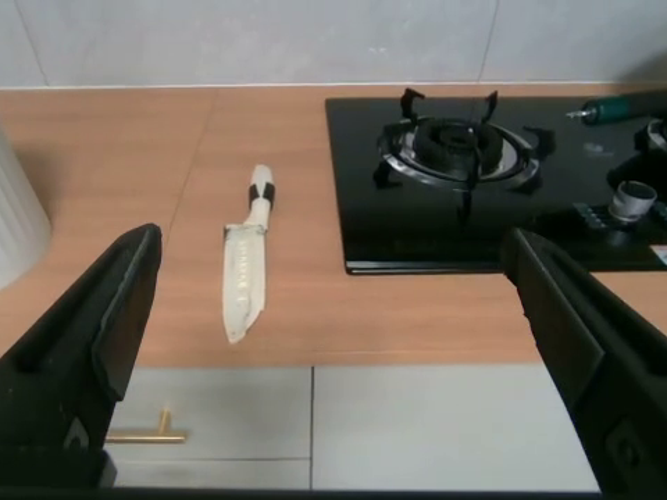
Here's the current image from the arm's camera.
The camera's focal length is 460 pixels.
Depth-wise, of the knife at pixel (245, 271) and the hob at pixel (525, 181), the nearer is the knife.
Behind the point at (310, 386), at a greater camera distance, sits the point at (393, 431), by 0.094 m.
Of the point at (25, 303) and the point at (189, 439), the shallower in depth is the point at (25, 303).
